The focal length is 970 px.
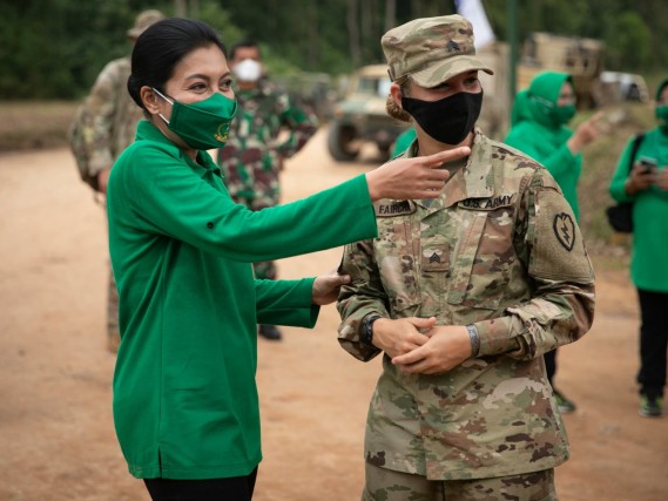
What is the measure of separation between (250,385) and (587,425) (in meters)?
3.90

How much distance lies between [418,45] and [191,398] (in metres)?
1.13

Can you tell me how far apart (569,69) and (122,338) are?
28.0 m

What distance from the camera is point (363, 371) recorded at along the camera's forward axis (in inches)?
282

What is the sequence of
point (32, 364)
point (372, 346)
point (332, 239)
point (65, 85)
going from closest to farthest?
point (332, 239) → point (372, 346) → point (32, 364) → point (65, 85)

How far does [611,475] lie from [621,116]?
48.3ft

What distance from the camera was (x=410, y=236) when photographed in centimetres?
277

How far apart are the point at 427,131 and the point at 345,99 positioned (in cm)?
1942

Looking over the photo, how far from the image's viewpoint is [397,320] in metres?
2.66

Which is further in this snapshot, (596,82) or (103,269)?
(596,82)

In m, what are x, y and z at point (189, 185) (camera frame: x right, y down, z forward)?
(-0.36, -0.16, 2.43)

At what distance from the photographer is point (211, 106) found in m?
2.57

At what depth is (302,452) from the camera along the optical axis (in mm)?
5475

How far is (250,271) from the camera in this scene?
2751mm

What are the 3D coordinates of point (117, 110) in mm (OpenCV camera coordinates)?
(-1538, -995, 6950)

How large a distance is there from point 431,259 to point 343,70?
52.5 m

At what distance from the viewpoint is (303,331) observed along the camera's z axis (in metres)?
8.26

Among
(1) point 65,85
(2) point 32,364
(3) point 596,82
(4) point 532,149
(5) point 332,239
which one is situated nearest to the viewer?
(5) point 332,239

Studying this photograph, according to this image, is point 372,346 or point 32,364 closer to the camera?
point 372,346

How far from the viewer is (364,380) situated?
6892mm

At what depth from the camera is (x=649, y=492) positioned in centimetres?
498

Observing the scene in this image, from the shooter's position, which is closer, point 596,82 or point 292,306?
point 292,306

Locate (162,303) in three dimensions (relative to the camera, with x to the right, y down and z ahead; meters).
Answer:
(-0.44, 0.14, 2.50)
